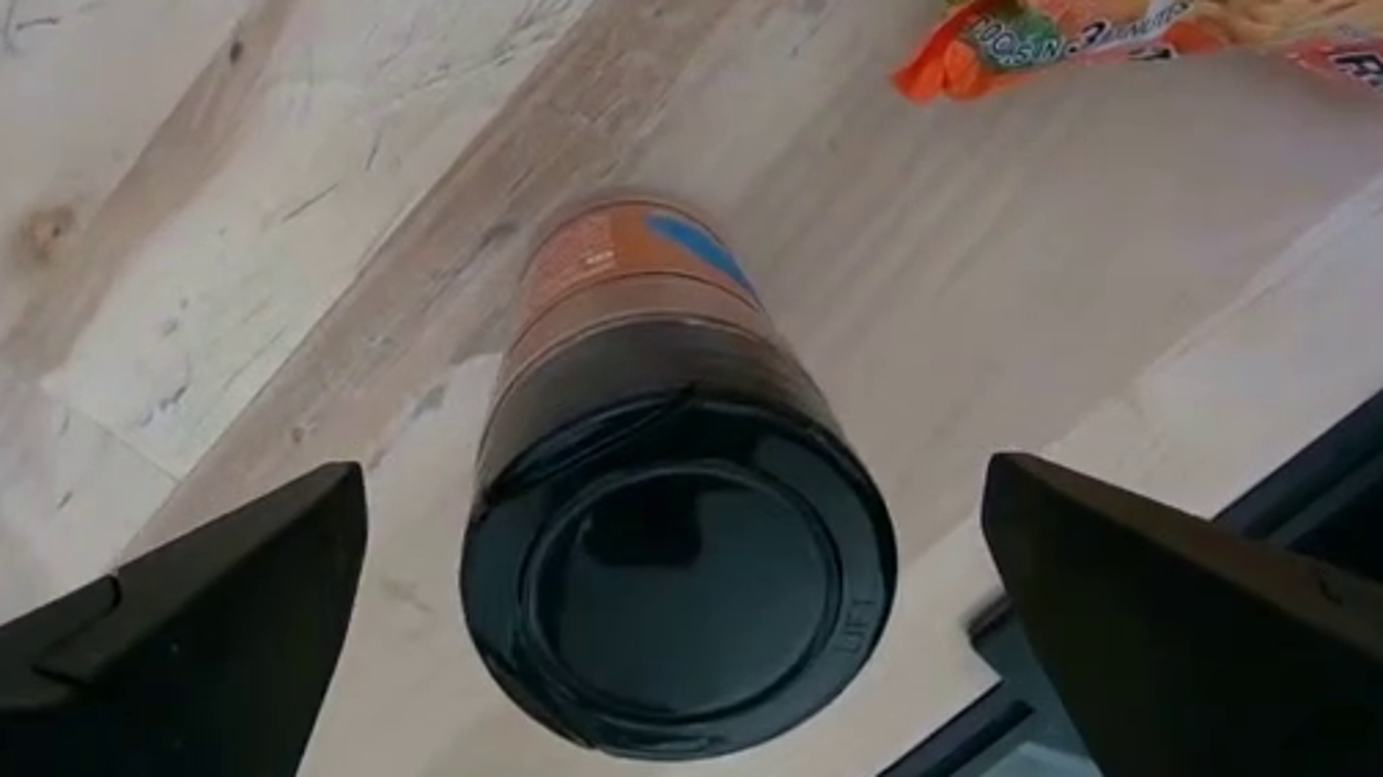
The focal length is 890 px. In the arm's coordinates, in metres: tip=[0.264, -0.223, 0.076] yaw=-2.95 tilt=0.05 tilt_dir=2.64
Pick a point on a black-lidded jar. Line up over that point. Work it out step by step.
Black-lidded jar: at (679, 542)
Spot straight below the gripper: (668, 485)
Gap right in the picture ≈ -0.002 m
Gap up in the picture ≈ 0.007 m, after correcting for the viewing angle (in raw pixels, the point is below the landing spot)
Picture right, in the arm's axes = (cos(yaw), sin(yaw)) = (cos(-2.95), sin(-2.95)) = (-0.982, -0.190)
Picture up, in the arm's axes = (-sin(yaw), cos(yaw)) = (0.190, -0.982)
Move = gap right × picture right + gap up × picture up = -0.002 × (-0.982, -0.190) + 0.007 × (0.190, -0.982) = (0.003, -0.006) m
New position = tip + move = (0.264, -0.223) + (0.003, -0.006) = (0.267, -0.229) m
Length of the move = √(0.003² + (-0.006)²) = 0.007 m
Lined up already (within 0.02 m)? 0.007 < 0.02, so yes
